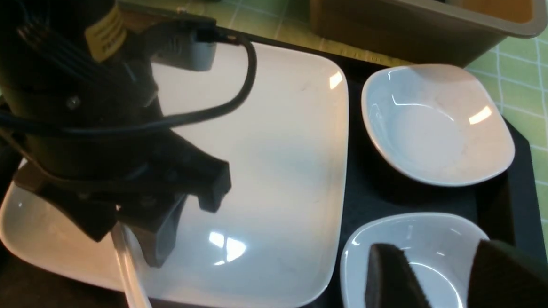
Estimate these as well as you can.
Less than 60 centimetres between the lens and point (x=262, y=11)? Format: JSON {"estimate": true}
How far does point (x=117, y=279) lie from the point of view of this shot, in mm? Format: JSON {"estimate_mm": 296}
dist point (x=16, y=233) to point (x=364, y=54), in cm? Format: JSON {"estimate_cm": 35}
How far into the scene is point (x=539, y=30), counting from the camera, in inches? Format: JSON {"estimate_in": 14}
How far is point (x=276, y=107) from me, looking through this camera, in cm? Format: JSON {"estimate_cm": 39}
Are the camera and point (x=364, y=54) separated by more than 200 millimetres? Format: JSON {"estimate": true}
